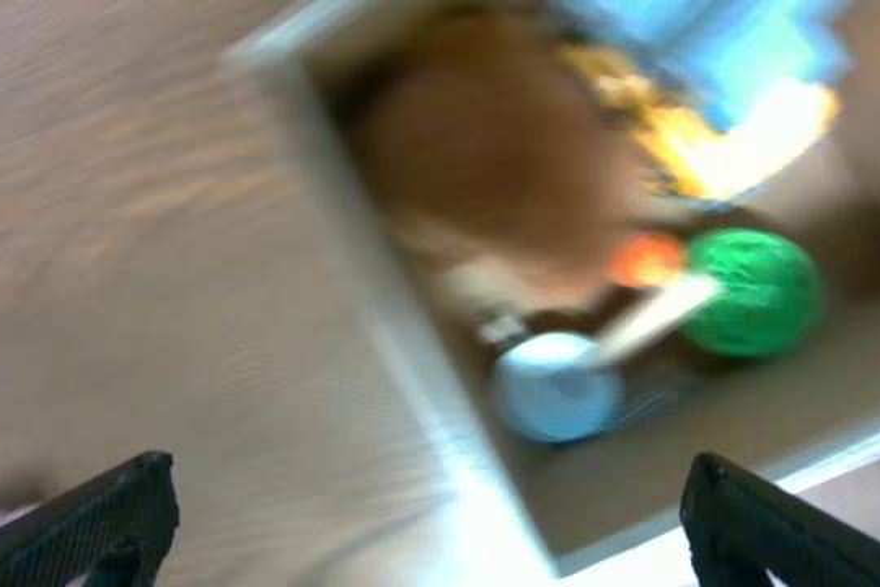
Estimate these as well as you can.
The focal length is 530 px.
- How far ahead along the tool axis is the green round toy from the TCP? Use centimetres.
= 13
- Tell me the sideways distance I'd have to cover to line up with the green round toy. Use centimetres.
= right by 15
